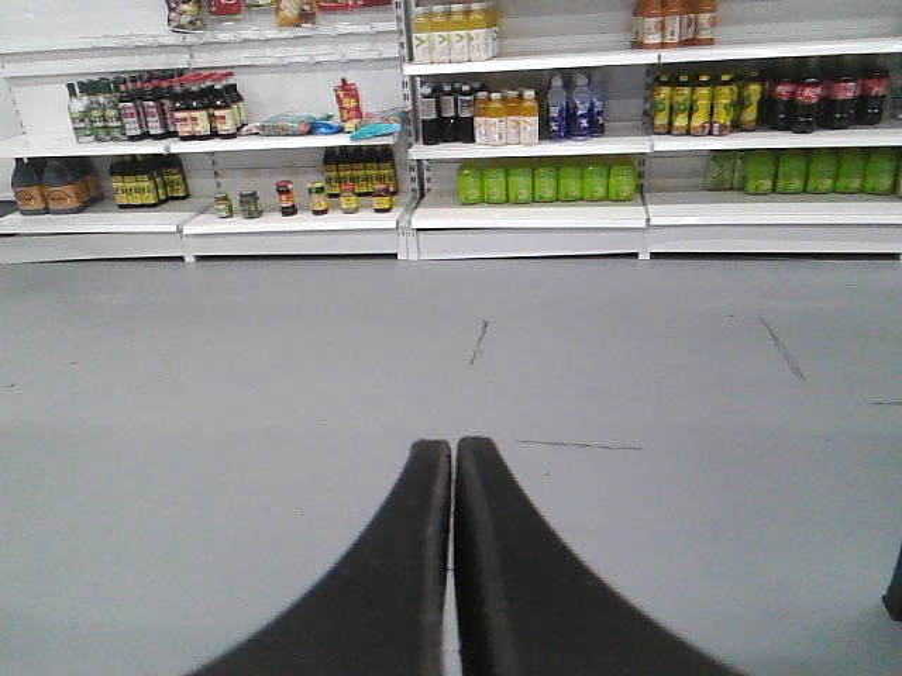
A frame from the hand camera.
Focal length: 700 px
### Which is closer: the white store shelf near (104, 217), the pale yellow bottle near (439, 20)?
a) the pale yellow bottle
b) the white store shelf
a

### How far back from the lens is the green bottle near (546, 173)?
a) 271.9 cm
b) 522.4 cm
a

